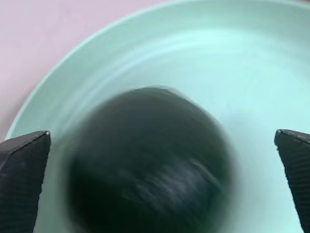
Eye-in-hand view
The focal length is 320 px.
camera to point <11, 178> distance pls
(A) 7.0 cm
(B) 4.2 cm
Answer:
(A) 7.0 cm
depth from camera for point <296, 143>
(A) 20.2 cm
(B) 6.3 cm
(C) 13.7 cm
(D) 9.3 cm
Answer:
(D) 9.3 cm
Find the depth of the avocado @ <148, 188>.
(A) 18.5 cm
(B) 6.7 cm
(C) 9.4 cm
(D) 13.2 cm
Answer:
(C) 9.4 cm
